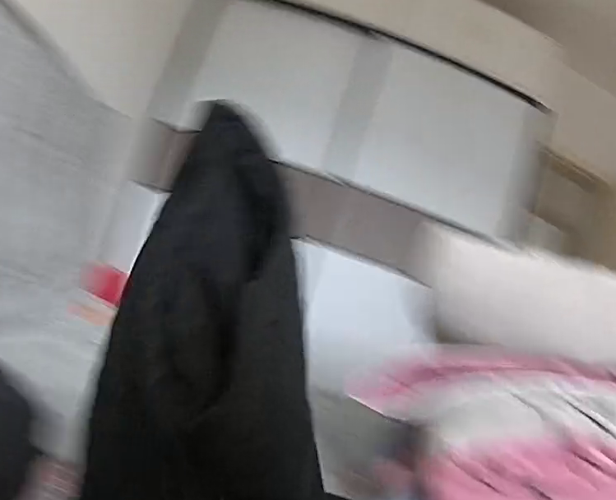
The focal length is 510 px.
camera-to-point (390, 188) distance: 2.32 m
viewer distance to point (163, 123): 2.30 m
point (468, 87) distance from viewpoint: 2.40 m
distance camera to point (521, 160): 2.37 m
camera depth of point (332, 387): 2.19 m
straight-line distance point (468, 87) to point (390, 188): 0.71 m
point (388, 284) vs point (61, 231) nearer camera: point (61, 231)
